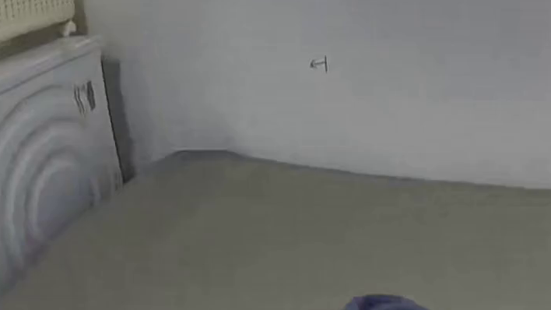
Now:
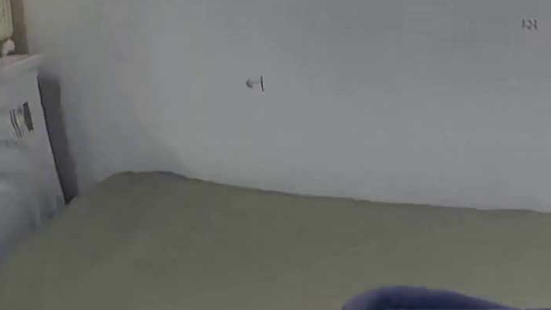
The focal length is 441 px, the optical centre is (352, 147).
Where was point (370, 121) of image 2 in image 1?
[429, 103]
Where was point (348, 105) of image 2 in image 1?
[408, 86]
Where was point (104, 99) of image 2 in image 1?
[165, 80]
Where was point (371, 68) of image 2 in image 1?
[431, 51]
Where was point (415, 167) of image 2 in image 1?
[472, 147]
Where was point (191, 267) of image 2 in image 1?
[260, 238]
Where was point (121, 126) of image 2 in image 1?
[181, 106]
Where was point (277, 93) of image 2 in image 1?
[339, 74]
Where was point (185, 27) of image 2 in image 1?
[249, 10]
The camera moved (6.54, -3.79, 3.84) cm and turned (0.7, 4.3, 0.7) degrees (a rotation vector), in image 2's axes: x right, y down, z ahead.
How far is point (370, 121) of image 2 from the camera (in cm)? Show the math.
Same point in image 1: (429, 103)
Lens distortion: small
Corrected for the turn = (429, 103) rotated by (-0.7, -4.3, -0.7) degrees = (395, 108)
Shift in x = 395 - 370 = 25 px
Pixels from centre = 395 - 352 = 43 px
Depth = (focal length * move right - pixels from centre * move ahead) / shift = (441 * 6.54 - 43 * 3.84) / 25 = (2884.14 - 165.12) / 25 = 2719.02 / 25 = 108.8 cm
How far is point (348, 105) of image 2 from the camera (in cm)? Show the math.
Same point in image 1: (408, 86)
Lens distortion: small
Corrected for the turn = (408, 86) rotated by (-0.7, -4.3, -0.7) degrees = (374, 91)
Shift in x = 374 - 348 = 26 px
Pixels from centre = 374 - 352 = 22 px
Depth = (focal length * move right - pixels from centre * move ahead) / shift = (441 * 6.54 - 22 * 3.84) / 26 = (2884.14 - 84.48) / 26 = 2799.66 / 26 = 107.7 cm
